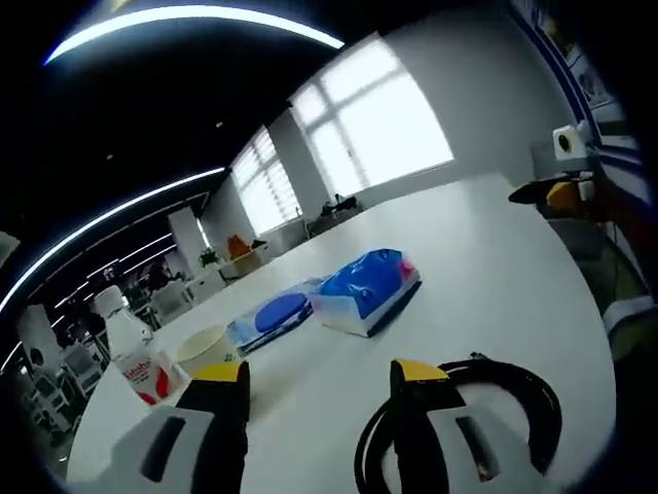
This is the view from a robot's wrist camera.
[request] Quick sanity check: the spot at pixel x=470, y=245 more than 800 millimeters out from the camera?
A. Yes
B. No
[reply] B. No
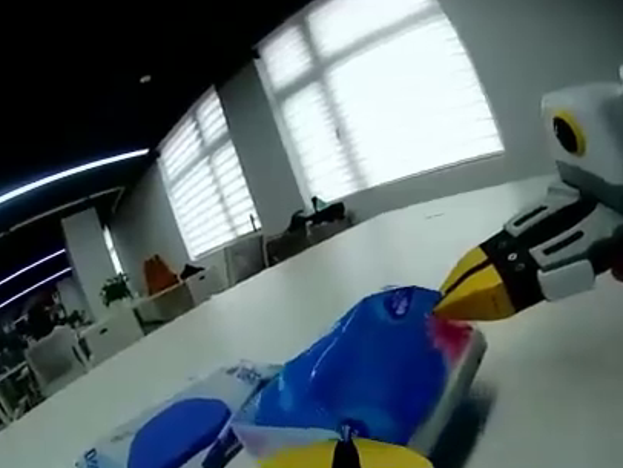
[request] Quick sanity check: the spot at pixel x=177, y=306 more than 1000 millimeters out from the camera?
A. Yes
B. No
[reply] A. Yes
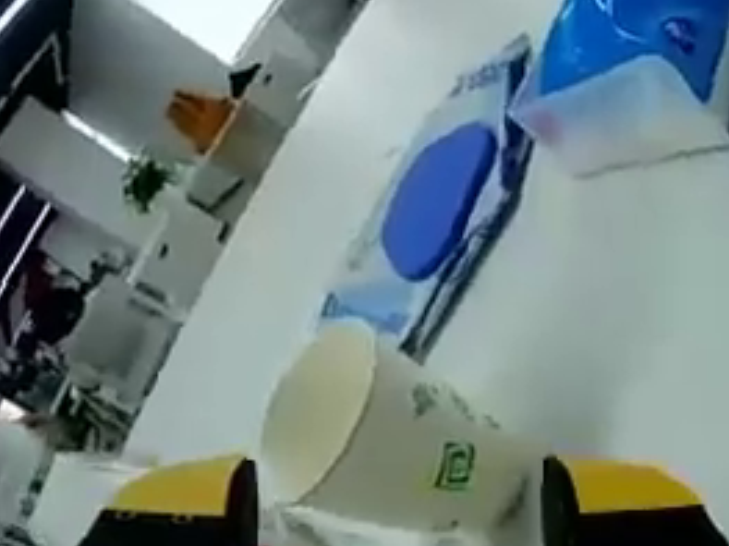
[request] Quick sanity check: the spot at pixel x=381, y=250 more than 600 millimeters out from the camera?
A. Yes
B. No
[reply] B. No
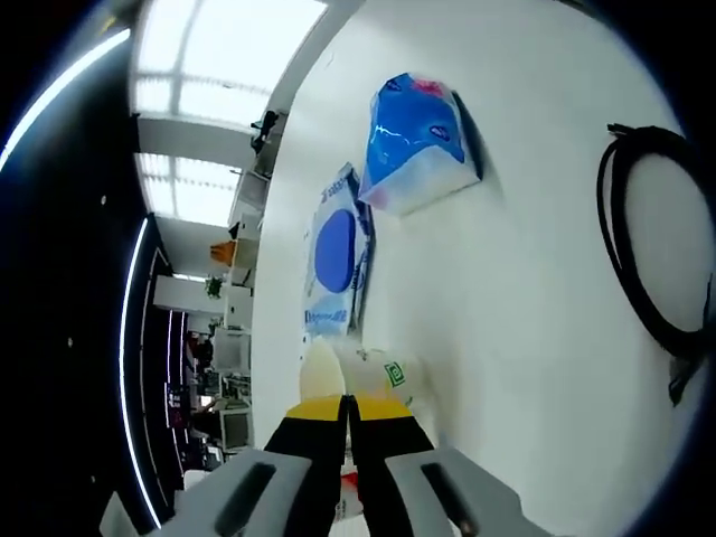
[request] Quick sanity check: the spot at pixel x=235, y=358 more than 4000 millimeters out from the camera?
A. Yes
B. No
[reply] B. No
